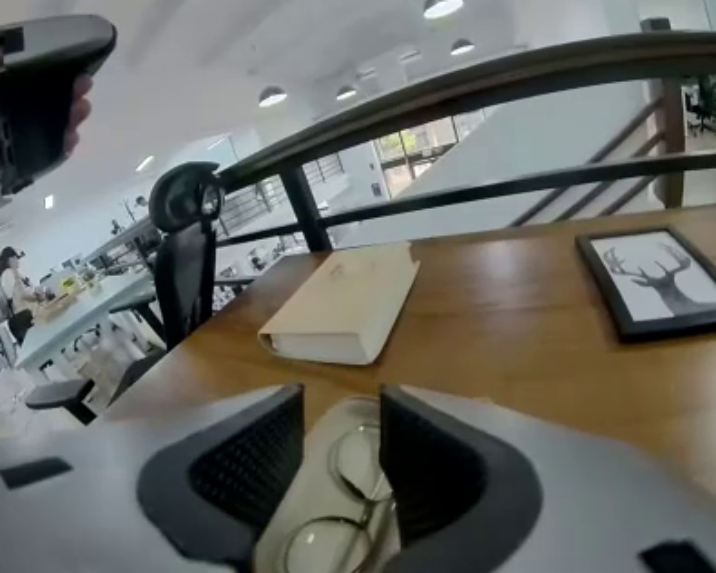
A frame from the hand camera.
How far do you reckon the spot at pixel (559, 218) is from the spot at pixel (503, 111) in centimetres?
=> approx. 85.2 centimetres
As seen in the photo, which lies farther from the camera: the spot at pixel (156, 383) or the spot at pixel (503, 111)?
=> the spot at pixel (503, 111)
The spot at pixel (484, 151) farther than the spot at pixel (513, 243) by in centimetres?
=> approx. 119.0 centimetres
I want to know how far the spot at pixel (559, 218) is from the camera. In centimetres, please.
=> approx. 167.6 centimetres
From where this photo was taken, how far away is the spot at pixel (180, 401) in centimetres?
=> approx. 32.5 centimetres
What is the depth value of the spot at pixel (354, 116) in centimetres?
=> approx. 47.9 centimetres
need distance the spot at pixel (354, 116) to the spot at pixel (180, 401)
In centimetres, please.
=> approx. 57.1 centimetres
